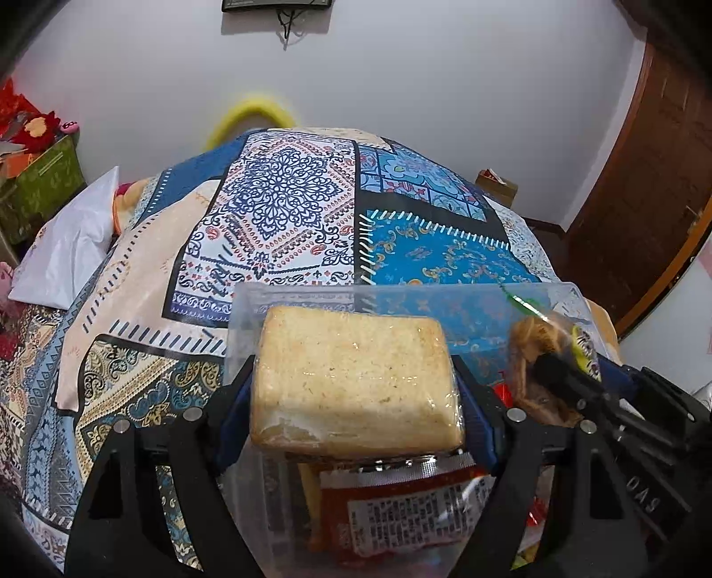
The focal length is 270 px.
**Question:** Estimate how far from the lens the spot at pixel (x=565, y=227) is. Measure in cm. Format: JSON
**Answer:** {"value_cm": 161.2}

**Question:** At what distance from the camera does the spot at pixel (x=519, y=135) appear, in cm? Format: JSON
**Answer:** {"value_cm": 109.3}

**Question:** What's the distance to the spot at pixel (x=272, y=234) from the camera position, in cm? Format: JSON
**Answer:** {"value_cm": 26.0}

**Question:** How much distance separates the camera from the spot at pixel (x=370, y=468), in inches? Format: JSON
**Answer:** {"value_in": 4.1}

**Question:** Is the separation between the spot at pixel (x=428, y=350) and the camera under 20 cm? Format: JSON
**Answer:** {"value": true}

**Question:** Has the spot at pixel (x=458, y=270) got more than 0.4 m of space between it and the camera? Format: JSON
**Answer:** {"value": false}

